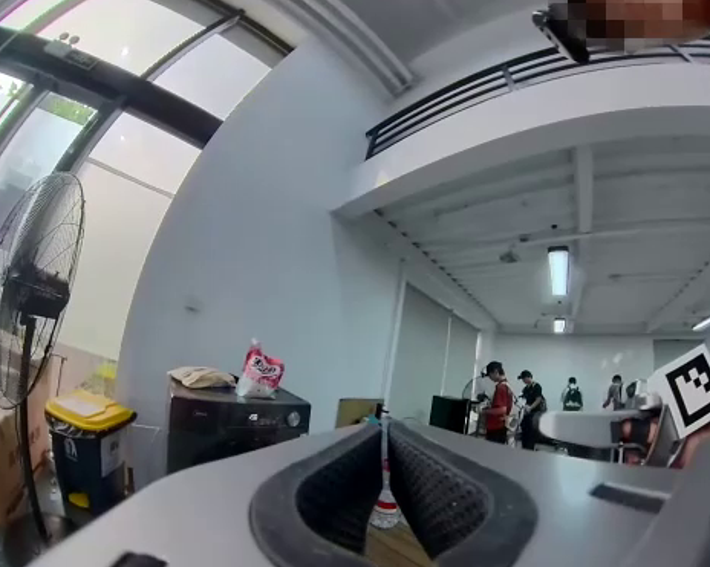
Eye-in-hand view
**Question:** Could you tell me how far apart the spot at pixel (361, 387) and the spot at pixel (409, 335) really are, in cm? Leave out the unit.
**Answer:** 112.8

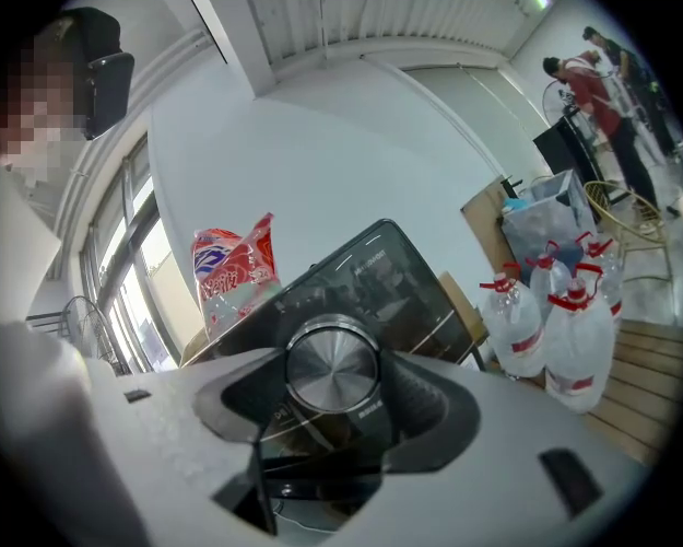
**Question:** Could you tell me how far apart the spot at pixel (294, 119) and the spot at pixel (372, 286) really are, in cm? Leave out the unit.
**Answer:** 135.1

